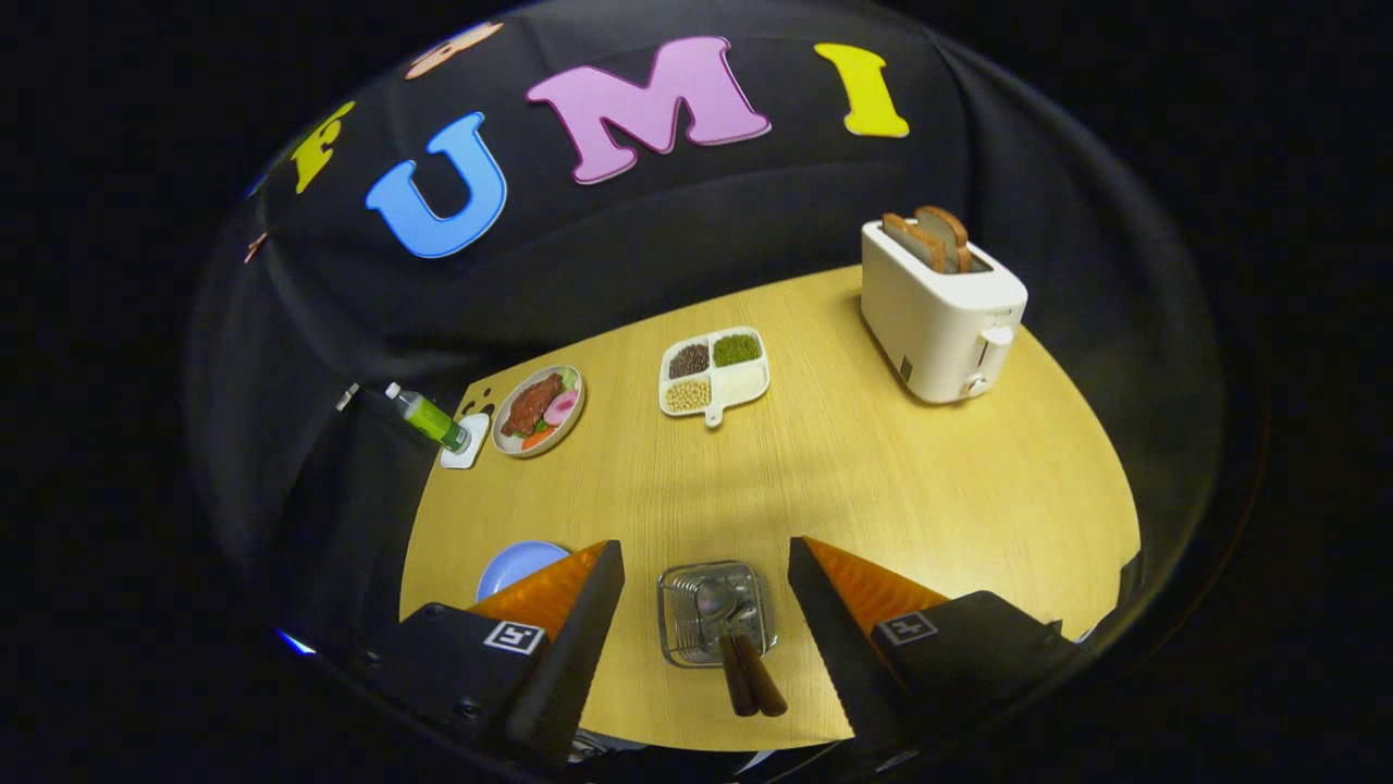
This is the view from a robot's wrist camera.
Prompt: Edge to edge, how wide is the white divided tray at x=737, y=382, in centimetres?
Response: About 16.4 cm, judging by the image.

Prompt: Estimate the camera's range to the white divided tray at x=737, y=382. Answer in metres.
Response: The depth is 0.474 m.

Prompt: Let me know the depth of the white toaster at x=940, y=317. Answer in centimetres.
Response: 25.0 cm from the camera.

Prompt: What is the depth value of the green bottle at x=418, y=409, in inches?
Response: That's 19.9 in.

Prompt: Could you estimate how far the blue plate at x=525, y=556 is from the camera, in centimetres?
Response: 37.7 cm, roughly.

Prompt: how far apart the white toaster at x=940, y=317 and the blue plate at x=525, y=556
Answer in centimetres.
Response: About 54.7 cm.

